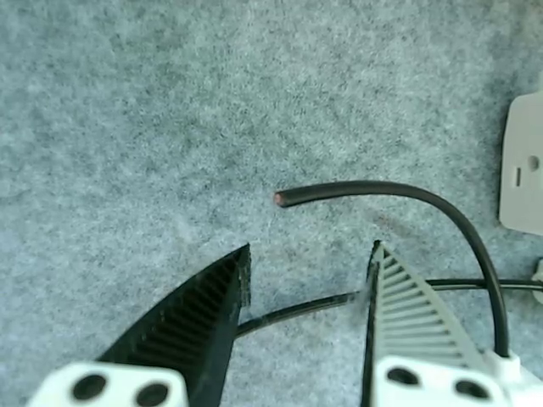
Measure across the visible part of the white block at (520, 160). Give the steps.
True size ≈ 4.8 cm
Opposite edges: (520, 96), (520, 231)
Size in the image = 231 - 96 = 135 px
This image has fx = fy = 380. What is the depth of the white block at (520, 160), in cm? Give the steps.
Distance from the camera = focal length * true size / size in the image = 380 * 4.8 / 135 = 13.5 cm
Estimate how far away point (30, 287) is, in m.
0.13
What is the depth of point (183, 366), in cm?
8.1
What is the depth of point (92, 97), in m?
0.13
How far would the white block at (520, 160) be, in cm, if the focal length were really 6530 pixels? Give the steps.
Distance from the camera = focal length * true size / size in the image = 6530 * 4.8 / 135 = 232.2 cm
